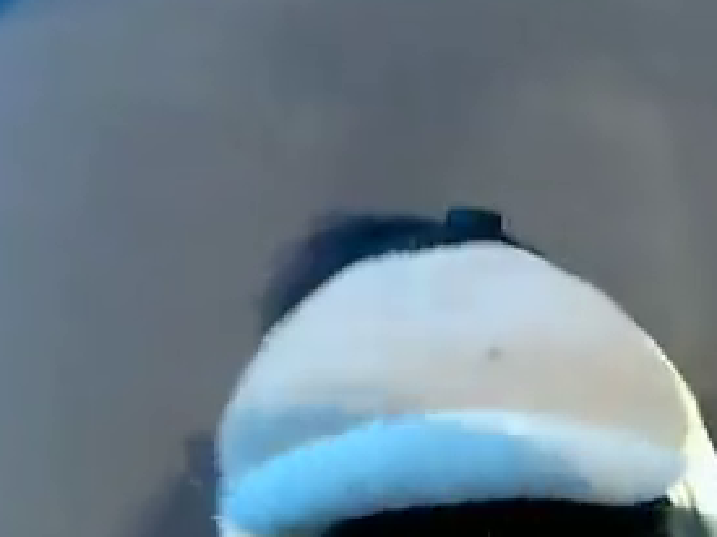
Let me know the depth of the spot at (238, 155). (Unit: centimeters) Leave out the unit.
17.8
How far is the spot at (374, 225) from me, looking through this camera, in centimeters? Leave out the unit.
16.7
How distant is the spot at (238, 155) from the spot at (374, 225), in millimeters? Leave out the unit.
52
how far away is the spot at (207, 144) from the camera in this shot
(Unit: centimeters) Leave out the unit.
18.1
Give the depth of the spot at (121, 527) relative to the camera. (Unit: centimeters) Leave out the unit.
16.9
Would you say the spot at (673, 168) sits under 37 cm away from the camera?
yes
